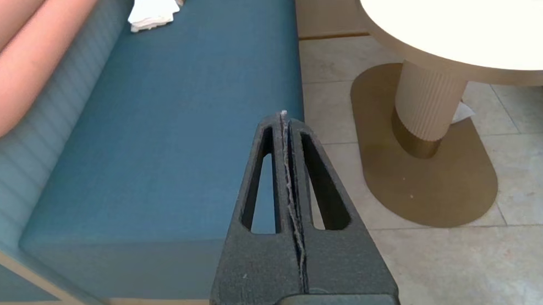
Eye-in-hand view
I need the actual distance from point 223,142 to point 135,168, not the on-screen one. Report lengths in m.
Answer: 0.169 m
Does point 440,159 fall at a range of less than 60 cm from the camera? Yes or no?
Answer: No
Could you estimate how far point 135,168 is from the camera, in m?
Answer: 0.644 m
